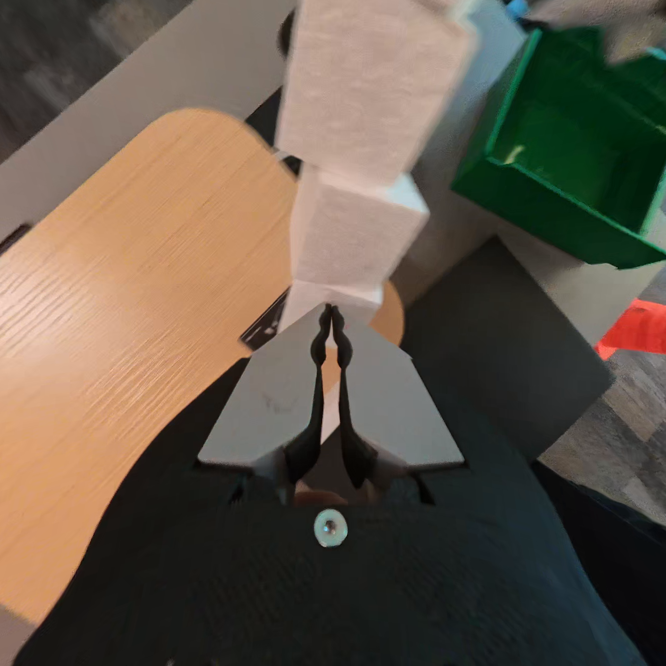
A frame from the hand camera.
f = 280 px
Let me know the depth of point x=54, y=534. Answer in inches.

7.4

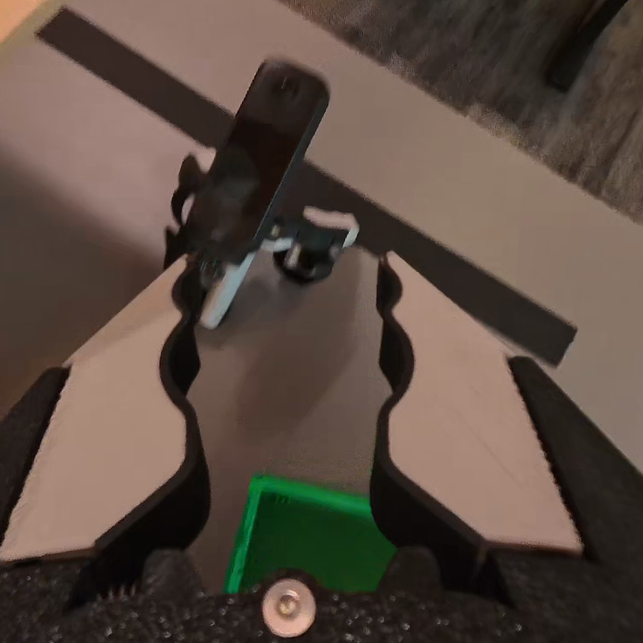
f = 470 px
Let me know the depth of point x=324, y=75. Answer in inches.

18.5

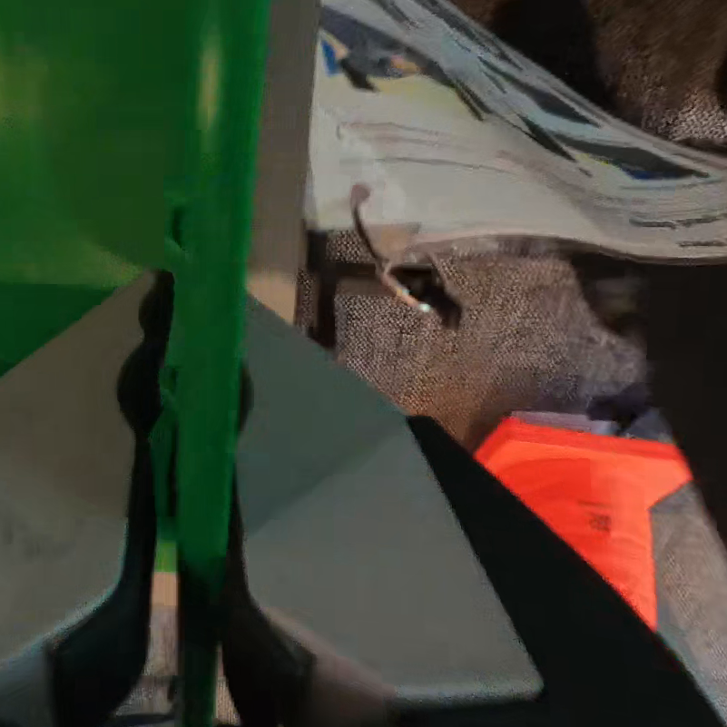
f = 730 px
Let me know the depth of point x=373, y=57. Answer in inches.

12.0

